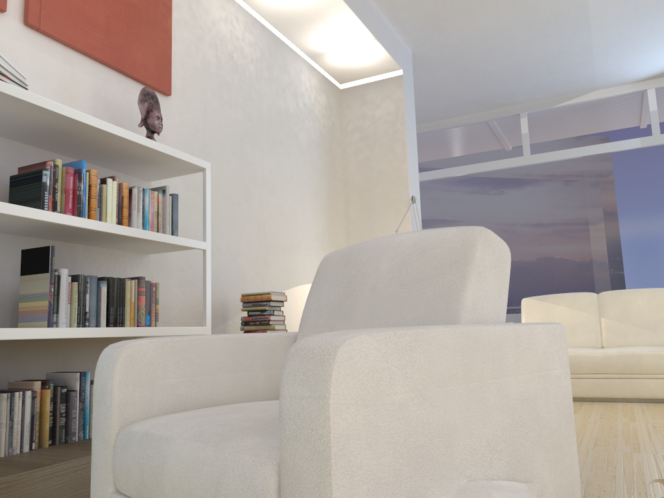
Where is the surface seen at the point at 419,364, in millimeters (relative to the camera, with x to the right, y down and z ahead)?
(155, 203, 1016)

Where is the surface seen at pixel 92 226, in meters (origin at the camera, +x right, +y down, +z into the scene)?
(-1.04, -0.10, 2.49)

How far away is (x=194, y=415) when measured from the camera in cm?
137

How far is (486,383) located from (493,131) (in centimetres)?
808

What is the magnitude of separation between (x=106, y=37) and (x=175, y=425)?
268cm

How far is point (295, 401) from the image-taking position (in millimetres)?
917

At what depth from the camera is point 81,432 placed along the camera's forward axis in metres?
2.42

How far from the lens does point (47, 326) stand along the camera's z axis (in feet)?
7.65

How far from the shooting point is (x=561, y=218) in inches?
532

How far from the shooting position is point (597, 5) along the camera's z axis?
5489 mm

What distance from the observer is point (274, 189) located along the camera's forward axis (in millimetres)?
4779

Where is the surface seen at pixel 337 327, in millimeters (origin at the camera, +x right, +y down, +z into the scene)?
(16, 229, 1673)

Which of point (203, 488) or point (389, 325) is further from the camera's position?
point (389, 325)

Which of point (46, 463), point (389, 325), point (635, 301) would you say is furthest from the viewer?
point (635, 301)

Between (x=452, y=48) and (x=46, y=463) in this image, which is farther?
(x=452, y=48)

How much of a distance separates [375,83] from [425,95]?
163cm

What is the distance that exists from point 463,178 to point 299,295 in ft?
29.3

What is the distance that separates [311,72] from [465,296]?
182 inches

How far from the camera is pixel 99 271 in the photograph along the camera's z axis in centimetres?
307

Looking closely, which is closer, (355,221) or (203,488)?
(203,488)

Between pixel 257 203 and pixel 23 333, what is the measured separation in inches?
99.2

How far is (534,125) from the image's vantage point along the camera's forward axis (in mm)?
8450

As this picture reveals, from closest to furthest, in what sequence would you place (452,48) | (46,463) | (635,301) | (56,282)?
(46,463)
(56,282)
(635,301)
(452,48)
